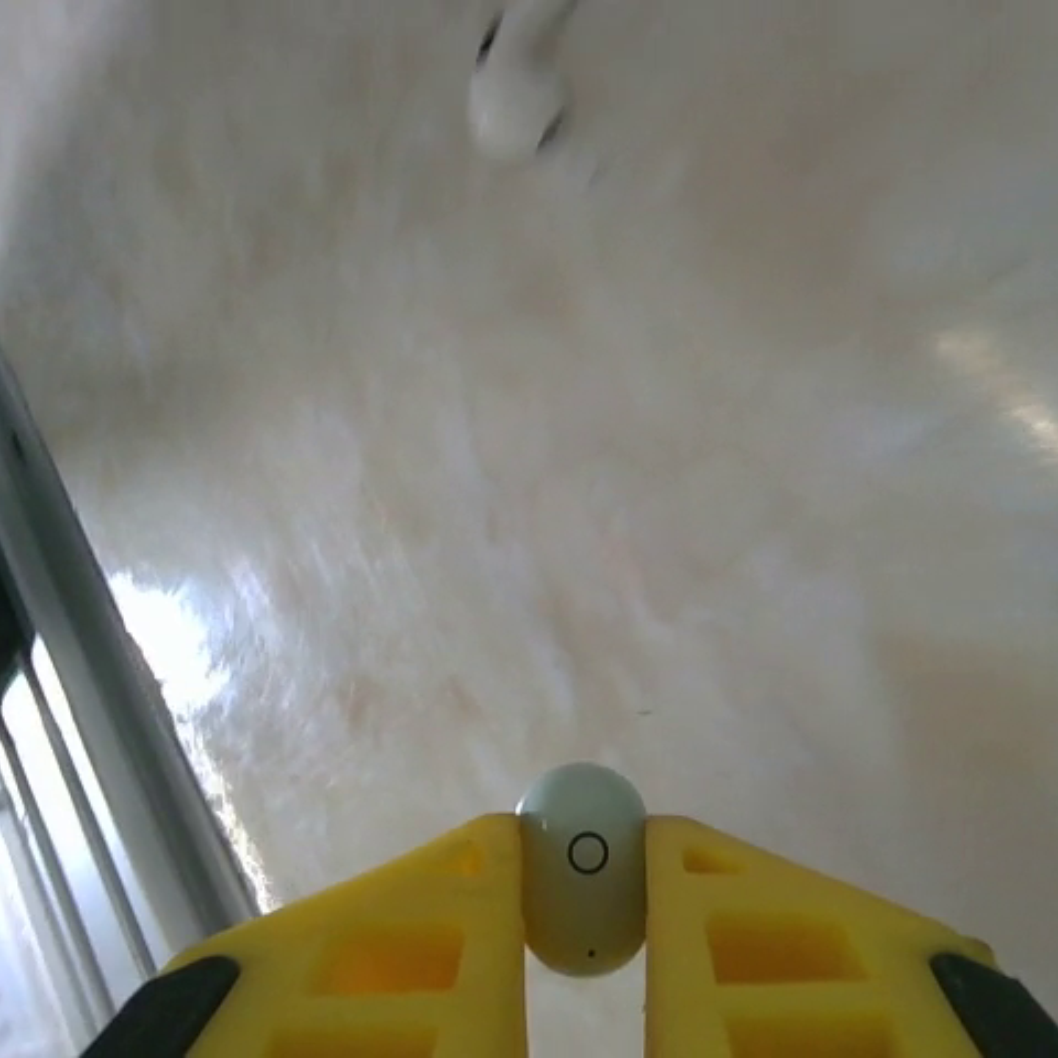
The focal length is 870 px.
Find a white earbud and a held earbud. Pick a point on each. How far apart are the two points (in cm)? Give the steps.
White earbud: pixel (516, 100), depth ~ 14.9 cm
Held earbud: pixel (583, 867), depth ~ 8.6 cm
Offset in the image plane ~ 10.9 cm
Depth offset = 14.9 - 8.6 = 6.3 cm
Distance = sqrt(offset in the image plane**2 + depth offset**2) = sqrt(10.9**2 + 6.3**2) = 12.6 cm
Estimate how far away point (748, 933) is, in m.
0.071
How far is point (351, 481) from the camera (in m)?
0.187
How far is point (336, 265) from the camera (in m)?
0.188
